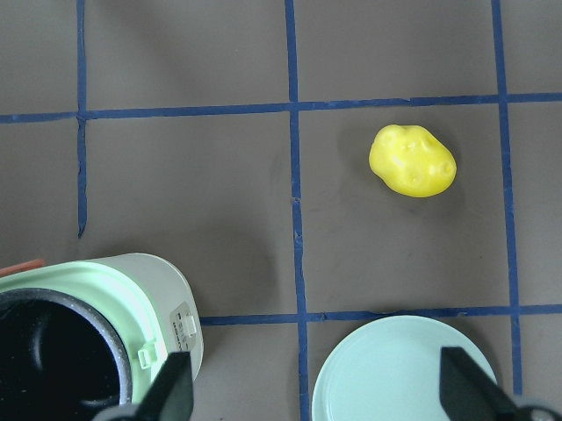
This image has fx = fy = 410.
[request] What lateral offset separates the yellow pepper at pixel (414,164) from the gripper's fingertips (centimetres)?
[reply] 12.2 cm right
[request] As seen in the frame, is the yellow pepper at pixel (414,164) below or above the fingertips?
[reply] above
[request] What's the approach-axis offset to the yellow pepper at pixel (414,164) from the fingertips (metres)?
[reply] 0.263 m
